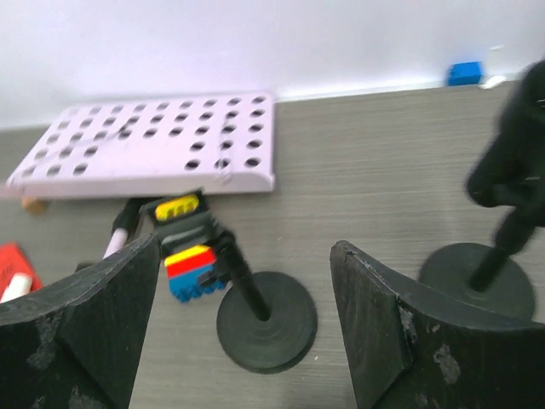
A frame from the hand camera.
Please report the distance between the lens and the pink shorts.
Pink shorts not visible
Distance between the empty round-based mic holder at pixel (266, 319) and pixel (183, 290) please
4.2 inches
